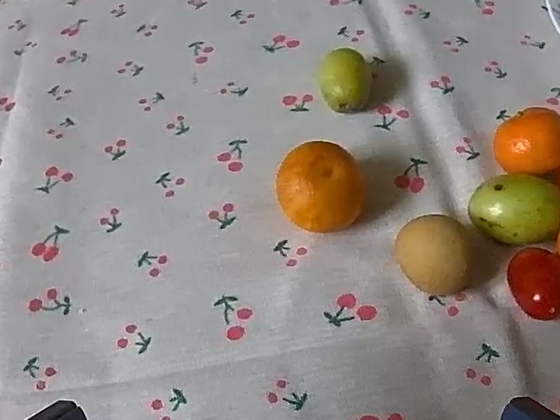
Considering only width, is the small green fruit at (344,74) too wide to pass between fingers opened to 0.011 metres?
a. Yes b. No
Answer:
a
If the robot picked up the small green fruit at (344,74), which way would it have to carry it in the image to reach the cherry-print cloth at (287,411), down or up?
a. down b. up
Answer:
a
